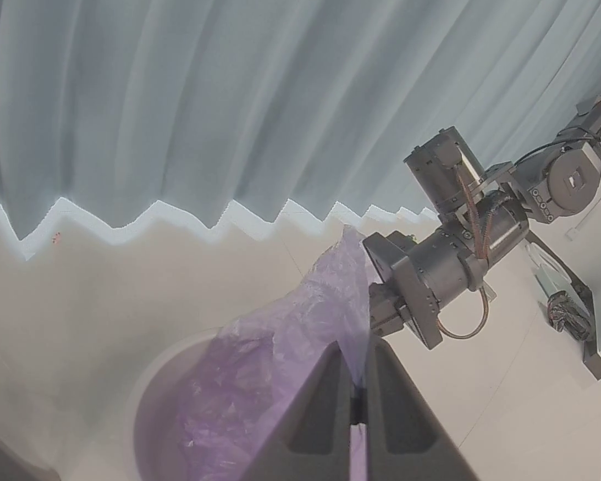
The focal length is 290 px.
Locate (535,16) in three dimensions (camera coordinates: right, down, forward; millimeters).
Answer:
(770, -737, 561)

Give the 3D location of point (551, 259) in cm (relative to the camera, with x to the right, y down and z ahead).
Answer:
(195.0, 23.1, 173.4)

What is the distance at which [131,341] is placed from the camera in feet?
1.51

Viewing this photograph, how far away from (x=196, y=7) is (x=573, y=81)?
1.90m

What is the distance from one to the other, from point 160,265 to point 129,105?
0.32 m

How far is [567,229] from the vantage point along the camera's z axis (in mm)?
1645

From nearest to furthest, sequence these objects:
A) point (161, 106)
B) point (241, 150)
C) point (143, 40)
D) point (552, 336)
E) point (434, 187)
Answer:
point (434, 187) < point (143, 40) < point (161, 106) < point (241, 150) < point (552, 336)

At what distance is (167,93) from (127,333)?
0.42m

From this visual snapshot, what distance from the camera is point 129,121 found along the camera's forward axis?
415 millimetres

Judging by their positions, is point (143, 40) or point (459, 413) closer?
point (143, 40)

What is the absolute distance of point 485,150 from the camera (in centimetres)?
110.4

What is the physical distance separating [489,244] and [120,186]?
1.935 ft

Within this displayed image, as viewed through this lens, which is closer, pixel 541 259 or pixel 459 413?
pixel 459 413

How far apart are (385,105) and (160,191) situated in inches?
23.53

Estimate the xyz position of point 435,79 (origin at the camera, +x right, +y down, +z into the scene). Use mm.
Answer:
(377, -455, 670)

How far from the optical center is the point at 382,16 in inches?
17.43

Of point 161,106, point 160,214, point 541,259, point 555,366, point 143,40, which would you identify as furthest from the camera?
point 541,259

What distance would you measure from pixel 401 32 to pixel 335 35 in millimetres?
187

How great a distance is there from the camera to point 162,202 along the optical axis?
672 millimetres

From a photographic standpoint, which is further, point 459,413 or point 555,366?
point 555,366

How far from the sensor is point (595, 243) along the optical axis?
1.47 meters

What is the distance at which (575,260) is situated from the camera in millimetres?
1624

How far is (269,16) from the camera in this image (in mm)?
384
